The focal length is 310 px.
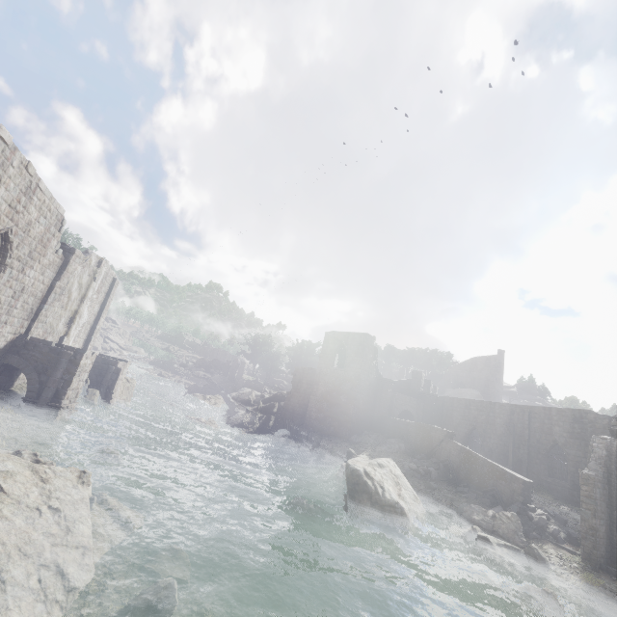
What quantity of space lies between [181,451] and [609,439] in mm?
24163

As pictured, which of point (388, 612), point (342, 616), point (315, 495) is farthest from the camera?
point (315, 495)

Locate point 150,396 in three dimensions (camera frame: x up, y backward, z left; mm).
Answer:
(-9364, -32750, 16733)

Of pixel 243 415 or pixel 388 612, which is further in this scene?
pixel 243 415

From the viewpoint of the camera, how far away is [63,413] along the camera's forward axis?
1692cm

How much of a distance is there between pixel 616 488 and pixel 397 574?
20.4 metres

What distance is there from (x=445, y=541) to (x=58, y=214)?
26.0 meters

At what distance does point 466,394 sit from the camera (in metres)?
60.2

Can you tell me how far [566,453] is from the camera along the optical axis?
24891 mm

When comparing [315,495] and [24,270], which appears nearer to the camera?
[24,270]

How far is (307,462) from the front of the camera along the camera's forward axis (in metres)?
25.1

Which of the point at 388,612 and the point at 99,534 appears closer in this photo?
the point at 99,534

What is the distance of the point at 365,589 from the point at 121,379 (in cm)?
2407

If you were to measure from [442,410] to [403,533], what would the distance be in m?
24.5

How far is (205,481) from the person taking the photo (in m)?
16.7

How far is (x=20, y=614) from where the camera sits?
5.41 m

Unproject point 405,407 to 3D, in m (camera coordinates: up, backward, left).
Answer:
(-11.46, -35.78, -11.24)

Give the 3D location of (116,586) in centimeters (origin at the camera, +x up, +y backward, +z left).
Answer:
(-669, -742, 463)

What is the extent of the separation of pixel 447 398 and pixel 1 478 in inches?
1495

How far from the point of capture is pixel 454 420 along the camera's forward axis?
34.6 m

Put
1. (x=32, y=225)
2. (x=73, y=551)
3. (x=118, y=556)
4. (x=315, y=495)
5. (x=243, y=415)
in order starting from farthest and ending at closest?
1. (x=243, y=415)
2. (x=315, y=495)
3. (x=32, y=225)
4. (x=118, y=556)
5. (x=73, y=551)

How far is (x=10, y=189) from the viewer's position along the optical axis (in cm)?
1256

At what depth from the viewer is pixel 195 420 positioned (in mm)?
29812
